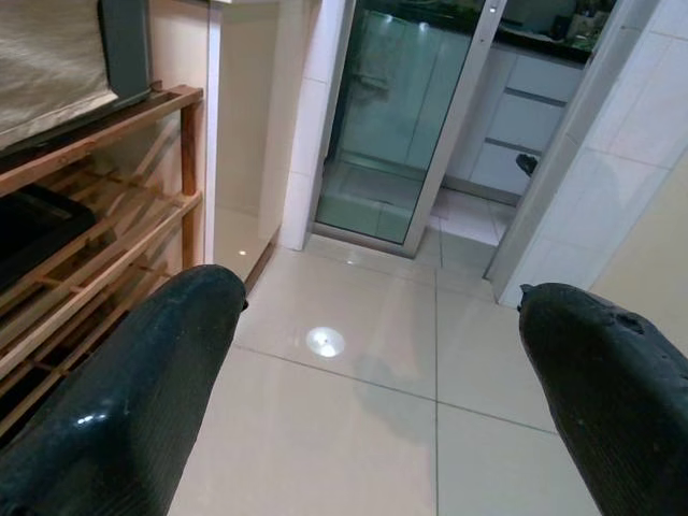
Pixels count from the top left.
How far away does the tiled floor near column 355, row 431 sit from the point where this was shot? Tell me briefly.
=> The camera sees the tiled floor near column 355, row 431 at a depth of 0.917 m.
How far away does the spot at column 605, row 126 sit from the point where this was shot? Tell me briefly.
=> The camera sees the spot at column 605, row 126 at a depth of 1.044 m.
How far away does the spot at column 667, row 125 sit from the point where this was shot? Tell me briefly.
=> The camera sees the spot at column 667, row 125 at a depth of 1.016 m.
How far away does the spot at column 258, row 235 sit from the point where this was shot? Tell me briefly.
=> The camera sees the spot at column 258, row 235 at a depth of 1.119 m.
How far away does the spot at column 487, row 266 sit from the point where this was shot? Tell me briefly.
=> The camera sees the spot at column 487, row 266 at a depth of 1.522 m.
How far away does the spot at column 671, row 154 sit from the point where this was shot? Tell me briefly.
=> The camera sees the spot at column 671, row 154 at a depth of 1.044 m.
